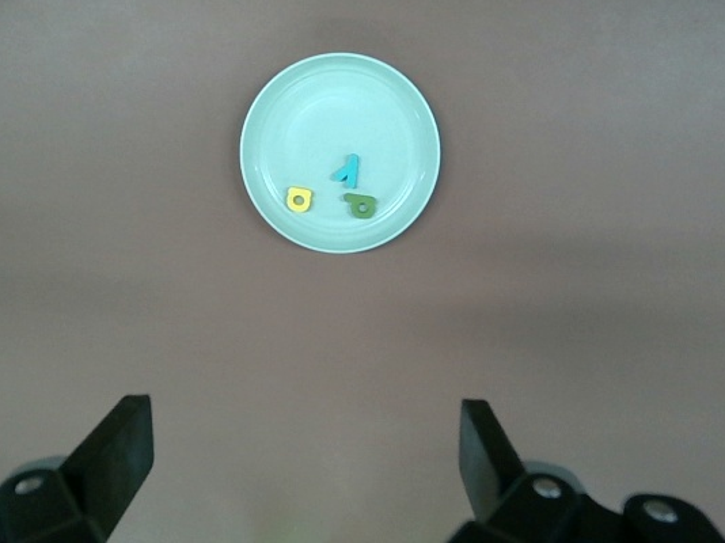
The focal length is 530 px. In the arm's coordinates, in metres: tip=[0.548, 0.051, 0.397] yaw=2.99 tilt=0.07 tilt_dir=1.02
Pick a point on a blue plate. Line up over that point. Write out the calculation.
Blue plate: pixel (340, 155)
Spot straight below the gripper: (341, 209)
Offset right in the image ≈ -0.001 m
Offset up in the image ≈ 0.057 m
Image right, in the arm's axes = (cos(yaw), sin(yaw)) = (cos(2.99), sin(2.99)) = (-0.989, 0.151)
Image up, in the arm's axes = (-sin(yaw), cos(yaw)) = (-0.151, -0.989)
Move = offset right × image right + offset up × image up = -0.001 × (-0.989, 0.151) + 0.057 × (-0.151, -0.989) = (-0.008, -0.057) m
Target = tip + move = (0.548, 0.051) + (-0.008, -0.057) = (0.540, -0.006) m
Length of the move = √((-0.008)² + (-0.057)²) = 0.058 m
Lined up before the move (within 0.02 m)? 0.058 ≥ 0.02, so no
